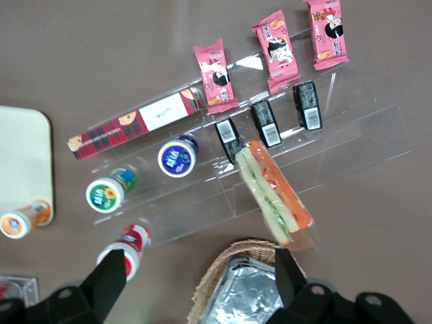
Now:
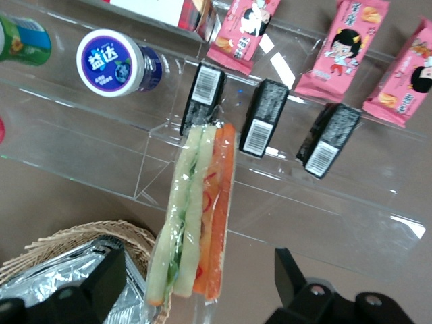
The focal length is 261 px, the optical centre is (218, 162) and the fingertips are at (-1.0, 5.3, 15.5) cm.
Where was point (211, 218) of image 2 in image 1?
[280, 189]
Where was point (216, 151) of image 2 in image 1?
[257, 158]
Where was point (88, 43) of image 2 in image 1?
[161, 157]
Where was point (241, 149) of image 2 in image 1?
[268, 146]
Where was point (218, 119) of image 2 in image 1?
[245, 142]
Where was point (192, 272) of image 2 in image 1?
[291, 217]
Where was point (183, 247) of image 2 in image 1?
[278, 210]
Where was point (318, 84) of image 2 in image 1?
[280, 79]
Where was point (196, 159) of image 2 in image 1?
[251, 169]
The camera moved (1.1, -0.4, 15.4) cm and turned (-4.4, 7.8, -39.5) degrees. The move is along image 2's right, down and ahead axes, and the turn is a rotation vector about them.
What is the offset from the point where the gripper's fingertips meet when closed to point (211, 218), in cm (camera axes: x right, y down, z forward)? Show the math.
Same point in image 1: (280, 189)
Lens distortion: small
Without the rotation = (280, 189) rotated by (4.4, -7.8, 39.5) degrees = (222, 191)
Disparity in y = 191 - 218 = -27 px
Pixels from centre = 191 - 162 = 29 px
Depth = (focal length * move down - pixels from centre * move ahead) / disparity = (261 * (-0.4) - 29 * 15.4) / (-27) = (-104.4 - 446.6) / (-27) = -551 / (-27) = 20.4 cm
Right of the camera = (x - centre x) * depth / focal length = (211 - 218) * 20.4 / 261 = -0.5 cm
Down from the camera = (y - centre y) * depth / focal length = (218 - 162) * 20.4 / 261 = 4.4 cm
Offset = (right, down, depth) - fingertips = (-0.5, 4.4, 20.4) - (-1.0, 5.3, 15.5) = (0.5, -0.9, 4.9) cm
Between the fingers? no
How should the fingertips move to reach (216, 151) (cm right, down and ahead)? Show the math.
Same point in image 1: (257, 158)
Lens distortion: small
Without the rotation = (257, 158) rotated by (4.4, -7.8, 39.5) degrees = (224, 153)
Disparity in x = 224 - 216 = 8 px, too small to triangulate
Estimated depth ≈ 22.3 cm
Right of the camera = (x - centre x) * depth / focal length = (216 - 218) * 22.3 / 261 = -0.2 cm
Down from the camera = (y - centre y) * depth / focal length = (151 - 162) * 22.3 / 261 = -0.9 cm
Offset = (right, down, depth) - fingertips = (-0.2, -0.9, 22.3) - (-1.0, 5.3, 15.5) = (0.8, -6.2, 6.8) cm
Between the fingers? no
